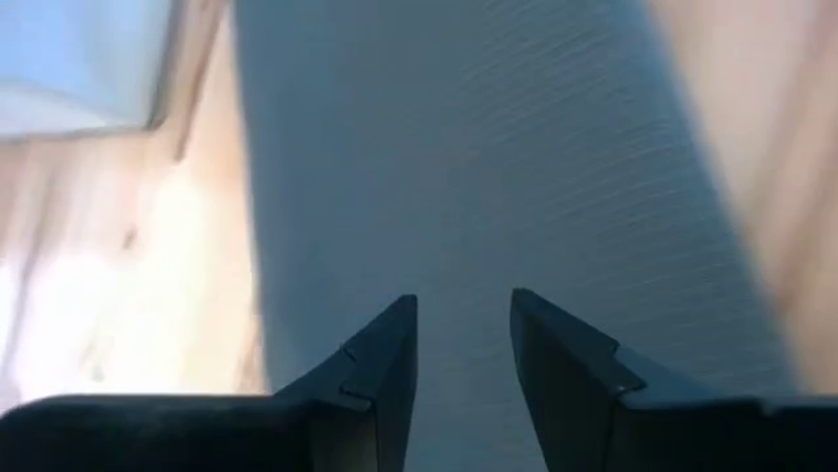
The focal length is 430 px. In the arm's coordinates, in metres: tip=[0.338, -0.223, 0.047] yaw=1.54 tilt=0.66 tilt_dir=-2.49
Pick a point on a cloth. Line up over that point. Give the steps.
Cloth: pixel (498, 157)
Where the gripper would land: (513, 310)
Gap right in the picture ≈ -0.003 m
Gap up in the picture ≈ 0.058 m
Picture right, in the arm's axes = (cos(yaw), sin(yaw)) = (cos(1.54), sin(1.54)) = (0.031, 1.000)
Picture up, in the arm's axes = (-sin(yaw), cos(yaw)) = (-1.000, 0.031)
Move = gap right × picture right + gap up × picture up = -0.003 × (0.031, 1.000) + 0.058 × (-1.000, 0.031) = (-0.058, -0.001) m
Target = tip + move = (0.338, -0.223) + (-0.058, -0.001) = (0.280, -0.224) m
Distance to move = √((-0.058)² + (-0.001)²) = 0.058 m
Lined up before the move (within 0.02 m)? 0.058 ≥ 0.02, so no
